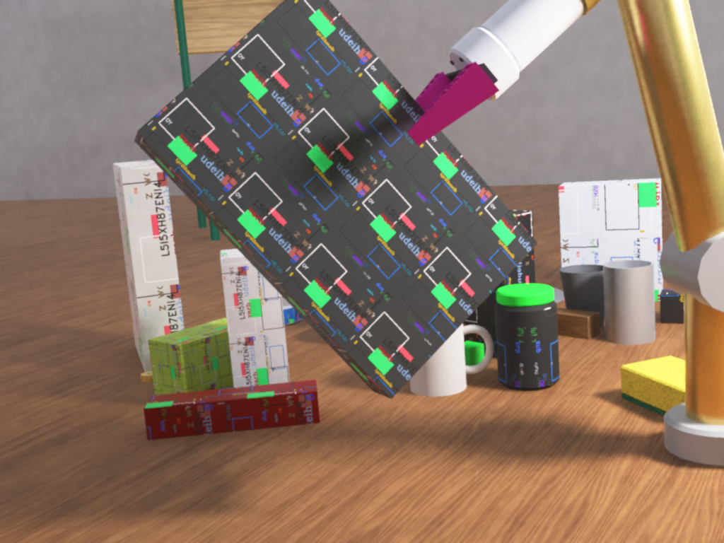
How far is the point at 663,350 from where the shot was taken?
1.211 meters

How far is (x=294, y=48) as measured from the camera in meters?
0.749

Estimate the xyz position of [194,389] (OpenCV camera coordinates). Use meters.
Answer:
(-0.213, 0.149, 1.133)

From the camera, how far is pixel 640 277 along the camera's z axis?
123.2cm

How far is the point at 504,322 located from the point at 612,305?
0.252m

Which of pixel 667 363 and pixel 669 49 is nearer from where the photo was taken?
pixel 669 49

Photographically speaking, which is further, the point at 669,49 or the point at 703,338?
the point at 703,338

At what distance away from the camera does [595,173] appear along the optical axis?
3.596 meters

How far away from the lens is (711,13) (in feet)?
10.760

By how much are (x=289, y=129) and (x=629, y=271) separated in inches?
25.88

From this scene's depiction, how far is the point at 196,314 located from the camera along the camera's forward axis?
1680mm

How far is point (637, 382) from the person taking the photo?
3.282ft

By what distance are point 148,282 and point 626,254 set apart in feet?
2.565

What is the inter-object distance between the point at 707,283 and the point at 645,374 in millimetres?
219

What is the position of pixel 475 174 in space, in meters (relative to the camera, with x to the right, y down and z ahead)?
(0.101, -0.086, 0.797)

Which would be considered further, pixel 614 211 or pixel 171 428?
pixel 614 211

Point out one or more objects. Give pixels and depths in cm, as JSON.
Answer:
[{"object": "box", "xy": [611, 223], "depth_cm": 149.6}, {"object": "block", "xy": [577, 323], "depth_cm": 130.1}]

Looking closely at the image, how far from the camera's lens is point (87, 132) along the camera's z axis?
4.905m
